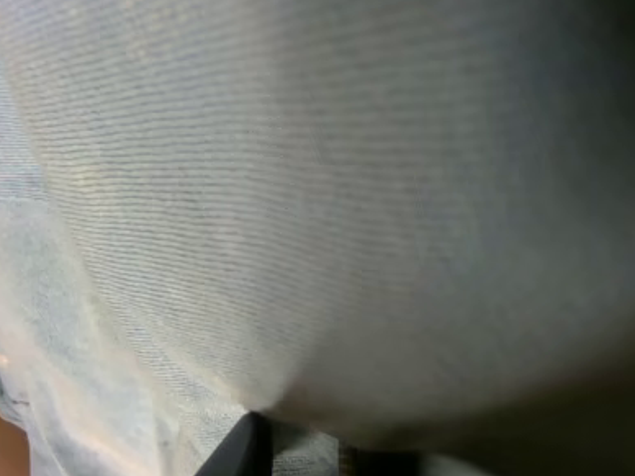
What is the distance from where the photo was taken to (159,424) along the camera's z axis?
154 millimetres

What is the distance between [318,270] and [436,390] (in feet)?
0.083

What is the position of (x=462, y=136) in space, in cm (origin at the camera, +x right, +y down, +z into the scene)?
(1.7, -1.2, 6.3)

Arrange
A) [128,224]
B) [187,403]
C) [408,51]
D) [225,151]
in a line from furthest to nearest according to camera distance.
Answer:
[187,403]
[128,224]
[225,151]
[408,51]

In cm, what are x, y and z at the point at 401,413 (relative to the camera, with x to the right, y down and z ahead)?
(1.4, 2.8, 8.6)

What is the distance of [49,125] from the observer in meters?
0.113

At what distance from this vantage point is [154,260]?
11.0 cm

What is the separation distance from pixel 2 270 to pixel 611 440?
17.7 centimetres

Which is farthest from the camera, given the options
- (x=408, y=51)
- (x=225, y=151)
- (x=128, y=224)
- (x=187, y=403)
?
(x=187, y=403)

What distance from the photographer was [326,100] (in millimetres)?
71

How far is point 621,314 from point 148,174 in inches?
3.14

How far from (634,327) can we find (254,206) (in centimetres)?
5.5

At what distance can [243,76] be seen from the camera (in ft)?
0.253

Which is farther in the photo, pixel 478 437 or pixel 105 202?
pixel 105 202

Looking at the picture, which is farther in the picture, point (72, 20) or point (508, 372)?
point (72, 20)

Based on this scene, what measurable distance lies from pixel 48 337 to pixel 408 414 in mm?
139

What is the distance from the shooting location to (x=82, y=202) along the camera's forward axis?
4.68 inches

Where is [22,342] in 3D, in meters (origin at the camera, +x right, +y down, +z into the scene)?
(-0.110, 0.039, 0.193)

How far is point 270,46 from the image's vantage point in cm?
7.2

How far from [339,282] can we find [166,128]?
0.040m

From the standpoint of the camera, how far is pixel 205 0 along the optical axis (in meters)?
0.074

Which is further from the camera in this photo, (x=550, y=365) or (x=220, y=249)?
(x=220, y=249)

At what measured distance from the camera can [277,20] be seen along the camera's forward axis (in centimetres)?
7.0
